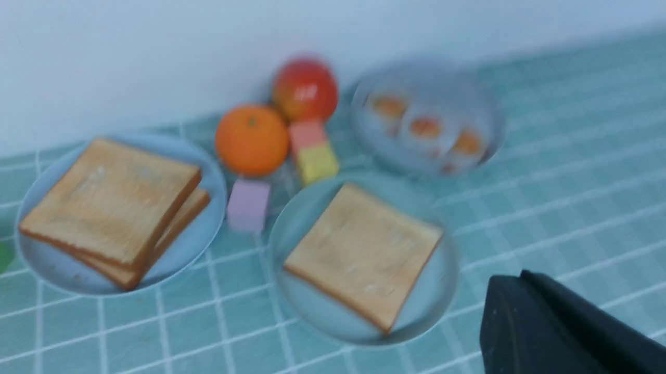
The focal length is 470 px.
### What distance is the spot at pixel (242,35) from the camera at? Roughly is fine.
49 cm

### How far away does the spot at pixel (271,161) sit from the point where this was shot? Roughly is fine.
48 cm

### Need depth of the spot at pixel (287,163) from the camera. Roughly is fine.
52 cm

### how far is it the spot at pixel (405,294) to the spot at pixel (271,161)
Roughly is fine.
19 cm

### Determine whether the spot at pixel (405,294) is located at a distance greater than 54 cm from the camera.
nope

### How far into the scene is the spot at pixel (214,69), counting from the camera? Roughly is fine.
51 cm

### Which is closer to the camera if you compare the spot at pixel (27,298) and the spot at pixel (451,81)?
the spot at pixel (27,298)

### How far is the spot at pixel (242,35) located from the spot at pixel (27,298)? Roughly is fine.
32 cm

